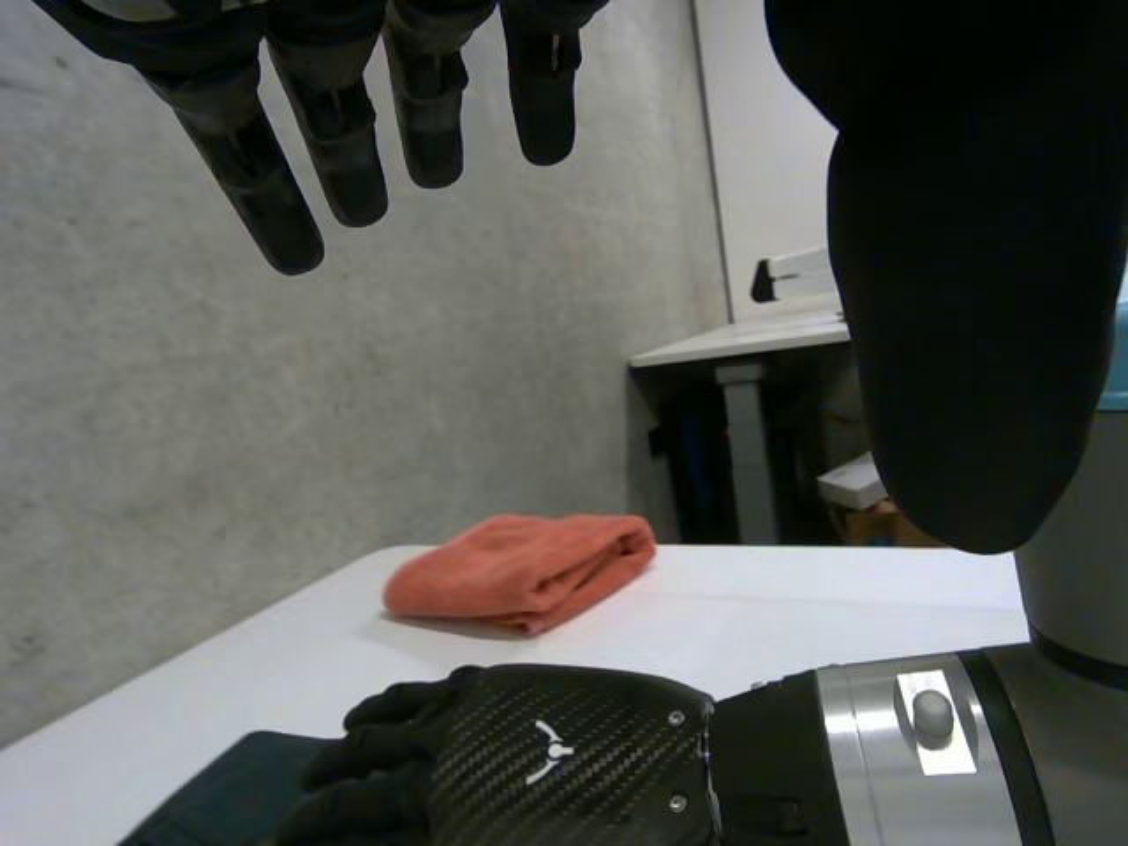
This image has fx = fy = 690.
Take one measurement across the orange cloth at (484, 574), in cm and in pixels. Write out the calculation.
Physical span ~ 24.3 cm
Edges: (393, 574), (637, 574)
Apparent span = 637 - 393 = 244 px
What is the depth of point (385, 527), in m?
1.002
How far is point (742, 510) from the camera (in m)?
1.783
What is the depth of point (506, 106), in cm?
135.7
